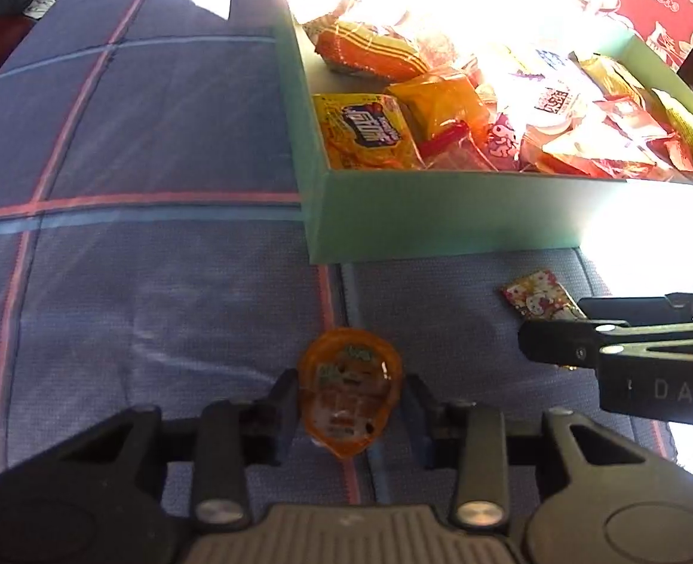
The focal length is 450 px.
Estimate the depth separation of the mint-green box seen at [463, 215] relative to the surface at [436, 458]. Don't guess: give "not visible" if it isn't shown.
Roughly 9.2 cm farther from the camera.

I'd like the distance from the camera to the orange jelly cup. Don't guess: give "not visible" if it isn't shown.
The orange jelly cup sits about 14.8 cm away.

